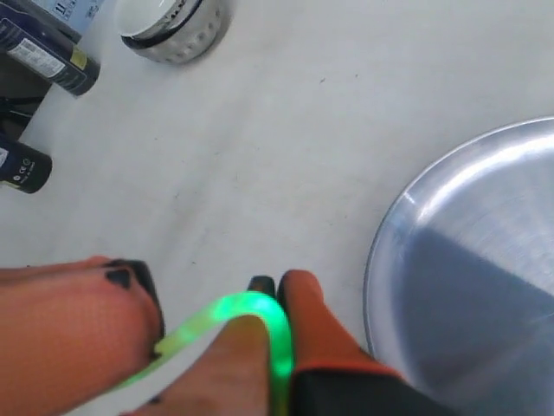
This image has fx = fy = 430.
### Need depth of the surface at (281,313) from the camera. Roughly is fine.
4 inches

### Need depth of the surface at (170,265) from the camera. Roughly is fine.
17 inches

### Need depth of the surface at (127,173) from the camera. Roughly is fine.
21 inches

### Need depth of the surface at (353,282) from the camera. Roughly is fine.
13 inches

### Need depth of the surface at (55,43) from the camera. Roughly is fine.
23 inches

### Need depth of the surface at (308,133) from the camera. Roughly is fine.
16 inches

